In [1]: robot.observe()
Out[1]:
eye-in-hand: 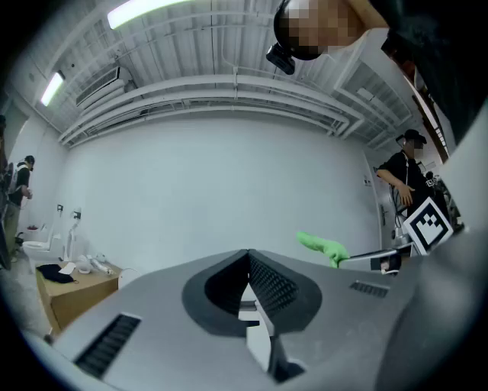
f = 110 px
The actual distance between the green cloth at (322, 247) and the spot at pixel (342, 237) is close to 50.2 in.
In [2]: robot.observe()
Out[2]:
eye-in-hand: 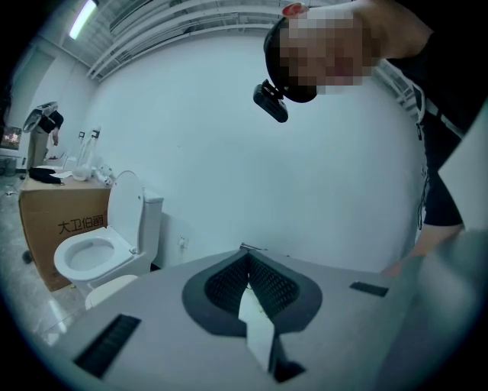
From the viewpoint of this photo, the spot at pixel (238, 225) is 25.2 in away.
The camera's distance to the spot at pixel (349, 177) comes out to 22.6 in.
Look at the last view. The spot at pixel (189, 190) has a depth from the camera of 26.2 in.
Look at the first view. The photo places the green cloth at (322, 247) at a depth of 7.9 in.
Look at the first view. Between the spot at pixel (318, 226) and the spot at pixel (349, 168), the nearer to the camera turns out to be the spot at pixel (318, 226).
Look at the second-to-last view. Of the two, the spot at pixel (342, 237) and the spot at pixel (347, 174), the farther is the spot at pixel (347, 174).
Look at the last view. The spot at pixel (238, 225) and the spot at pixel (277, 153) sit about 18.1 in from each other.
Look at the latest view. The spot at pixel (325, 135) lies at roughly 23.0 in from the camera.
